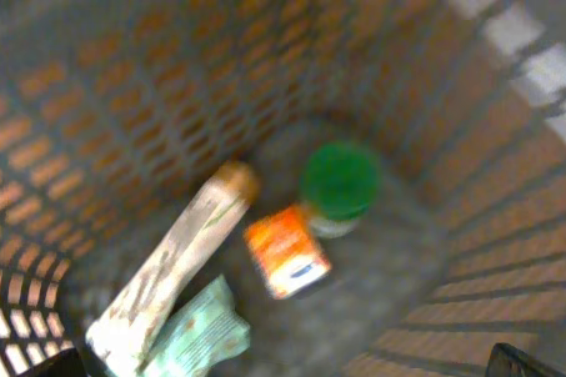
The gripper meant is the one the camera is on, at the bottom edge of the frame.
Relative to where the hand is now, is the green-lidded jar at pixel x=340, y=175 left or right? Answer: Right.
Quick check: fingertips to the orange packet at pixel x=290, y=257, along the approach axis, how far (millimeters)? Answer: Approx. 256 mm.
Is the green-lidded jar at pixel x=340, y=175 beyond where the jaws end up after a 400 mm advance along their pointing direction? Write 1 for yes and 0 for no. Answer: 0
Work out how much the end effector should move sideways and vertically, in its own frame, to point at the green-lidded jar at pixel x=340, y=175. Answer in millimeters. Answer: Right by 44 mm, down by 44 mm.
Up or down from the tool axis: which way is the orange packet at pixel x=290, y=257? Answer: Down.
